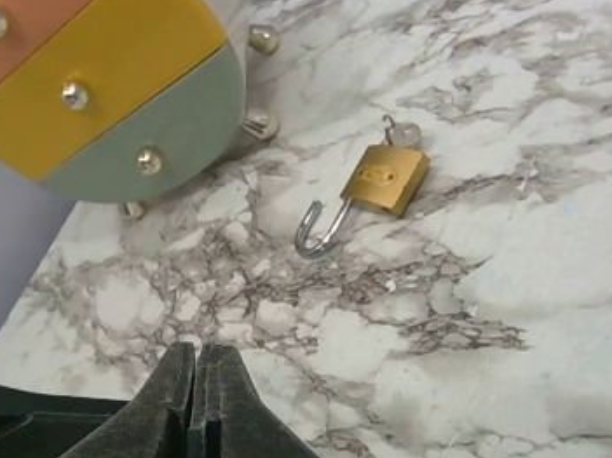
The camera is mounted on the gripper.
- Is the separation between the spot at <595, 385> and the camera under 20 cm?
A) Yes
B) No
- B
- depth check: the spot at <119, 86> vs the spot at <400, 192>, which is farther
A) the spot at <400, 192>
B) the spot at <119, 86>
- B
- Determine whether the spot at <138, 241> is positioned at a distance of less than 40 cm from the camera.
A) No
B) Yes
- A
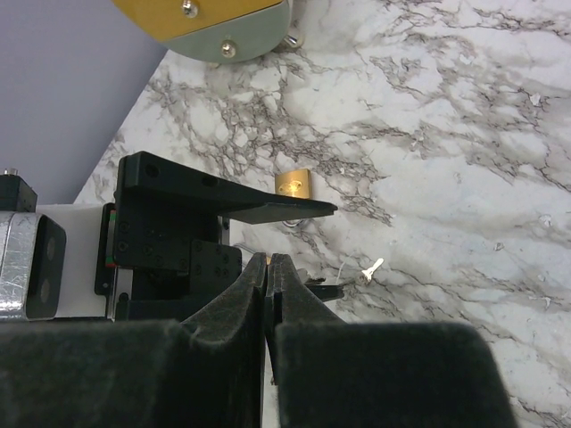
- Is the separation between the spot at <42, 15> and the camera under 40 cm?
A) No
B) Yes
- A
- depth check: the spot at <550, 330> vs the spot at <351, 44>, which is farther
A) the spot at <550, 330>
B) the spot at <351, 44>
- B
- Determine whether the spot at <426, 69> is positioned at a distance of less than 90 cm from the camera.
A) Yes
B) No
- A
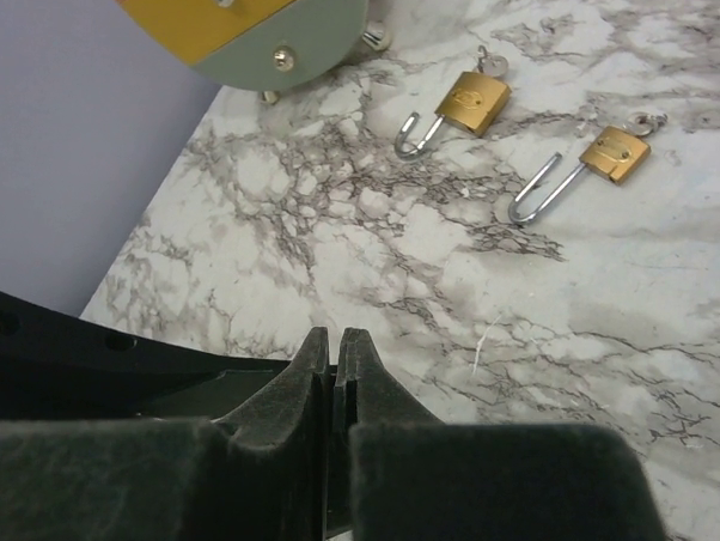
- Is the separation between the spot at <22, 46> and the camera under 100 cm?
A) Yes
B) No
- A
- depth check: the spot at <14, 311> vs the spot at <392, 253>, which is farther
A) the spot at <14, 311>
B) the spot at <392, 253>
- B
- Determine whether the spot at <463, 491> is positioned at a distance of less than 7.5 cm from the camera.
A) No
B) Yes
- B
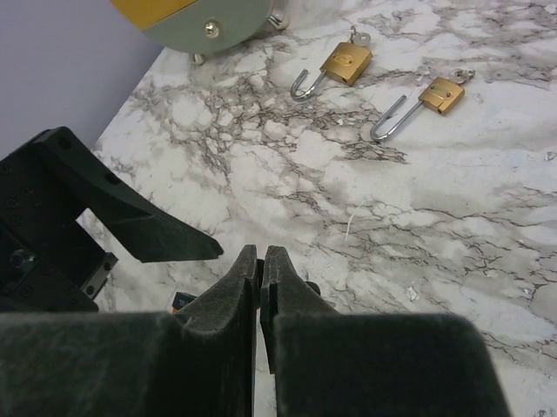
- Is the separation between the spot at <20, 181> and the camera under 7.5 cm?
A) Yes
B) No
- B
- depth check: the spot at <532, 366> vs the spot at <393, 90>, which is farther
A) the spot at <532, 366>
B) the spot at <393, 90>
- B
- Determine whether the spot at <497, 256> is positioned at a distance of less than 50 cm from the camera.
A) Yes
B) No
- A
